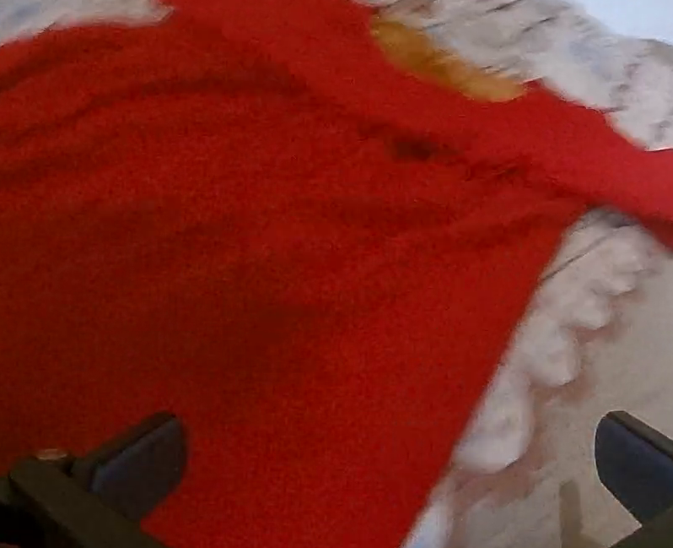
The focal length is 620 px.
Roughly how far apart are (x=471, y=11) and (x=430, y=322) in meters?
0.58

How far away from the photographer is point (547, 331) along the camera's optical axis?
0.812 feet

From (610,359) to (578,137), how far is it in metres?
0.31

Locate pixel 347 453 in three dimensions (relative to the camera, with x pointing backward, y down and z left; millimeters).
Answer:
(-183, 53, -3)

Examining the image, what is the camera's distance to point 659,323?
291mm

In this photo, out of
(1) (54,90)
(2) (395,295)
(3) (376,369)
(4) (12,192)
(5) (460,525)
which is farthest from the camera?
(1) (54,90)

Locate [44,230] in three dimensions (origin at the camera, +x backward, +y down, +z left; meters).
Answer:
(-0.243, -0.017, 0.122)

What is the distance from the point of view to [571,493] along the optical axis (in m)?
0.19

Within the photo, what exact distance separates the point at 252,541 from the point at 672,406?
0.18 metres

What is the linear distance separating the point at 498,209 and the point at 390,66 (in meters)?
0.24

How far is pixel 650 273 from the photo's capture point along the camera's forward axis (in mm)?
343

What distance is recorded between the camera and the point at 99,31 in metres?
0.40

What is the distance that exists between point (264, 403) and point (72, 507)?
0.12 meters

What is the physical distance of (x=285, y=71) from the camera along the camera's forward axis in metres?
0.43

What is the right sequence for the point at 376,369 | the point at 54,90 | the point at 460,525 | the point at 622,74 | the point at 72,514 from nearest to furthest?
the point at 72,514 → the point at 460,525 → the point at 376,369 → the point at 54,90 → the point at 622,74

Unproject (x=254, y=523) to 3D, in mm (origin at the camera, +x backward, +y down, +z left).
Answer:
(-167, 70, 24)

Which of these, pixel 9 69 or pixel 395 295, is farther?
pixel 9 69

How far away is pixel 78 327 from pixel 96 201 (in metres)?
0.08

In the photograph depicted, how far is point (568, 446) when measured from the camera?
0.666ft

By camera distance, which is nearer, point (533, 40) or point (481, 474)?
point (481, 474)

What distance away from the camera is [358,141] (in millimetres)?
357

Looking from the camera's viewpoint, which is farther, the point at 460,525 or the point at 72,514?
the point at 460,525

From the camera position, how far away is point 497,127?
45.8 centimetres
